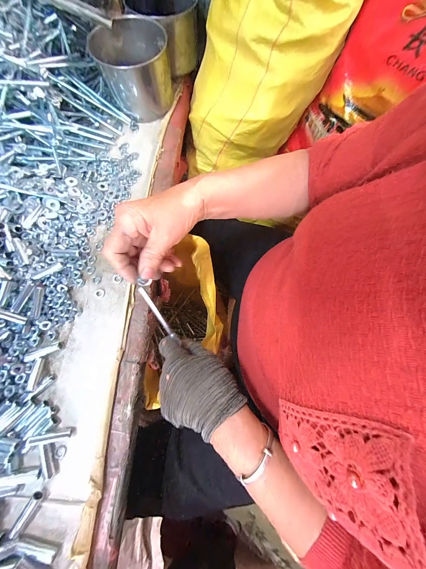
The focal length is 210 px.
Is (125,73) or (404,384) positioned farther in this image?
(125,73)

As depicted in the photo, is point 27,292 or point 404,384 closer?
point 404,384

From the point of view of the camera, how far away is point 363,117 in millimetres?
385

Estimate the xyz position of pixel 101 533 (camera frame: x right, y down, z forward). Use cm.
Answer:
(-12.7, 28.3, 24.2)

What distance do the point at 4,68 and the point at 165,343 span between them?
459mm

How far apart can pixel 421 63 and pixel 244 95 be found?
0.267 m

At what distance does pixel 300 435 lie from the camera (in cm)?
17.4

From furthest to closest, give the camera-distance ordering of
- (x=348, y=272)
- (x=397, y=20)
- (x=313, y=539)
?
(x=397, y=20), (x=313, y=539), (x=348, y=272)

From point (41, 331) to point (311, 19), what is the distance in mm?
603

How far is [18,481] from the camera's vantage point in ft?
0.809

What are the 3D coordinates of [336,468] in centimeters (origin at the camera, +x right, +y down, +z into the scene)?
(8.6, 12.8, 14.7)

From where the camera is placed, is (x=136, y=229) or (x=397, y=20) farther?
(x=397, y=20)

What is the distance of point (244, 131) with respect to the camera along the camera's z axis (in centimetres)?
44.2

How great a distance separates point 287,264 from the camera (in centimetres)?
26.8

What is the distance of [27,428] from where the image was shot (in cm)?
26.4

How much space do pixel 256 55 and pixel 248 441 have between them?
0.563 m

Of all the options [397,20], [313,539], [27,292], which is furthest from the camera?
[397,20]

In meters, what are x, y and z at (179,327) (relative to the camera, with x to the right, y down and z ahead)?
(-0.101, 0.132, 0.648)

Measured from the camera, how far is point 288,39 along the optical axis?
33.4 centimetres

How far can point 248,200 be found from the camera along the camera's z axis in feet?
0.937

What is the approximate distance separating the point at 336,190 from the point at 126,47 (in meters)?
0.470

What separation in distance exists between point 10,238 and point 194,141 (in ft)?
1.371

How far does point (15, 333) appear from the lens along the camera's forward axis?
0.293 meters
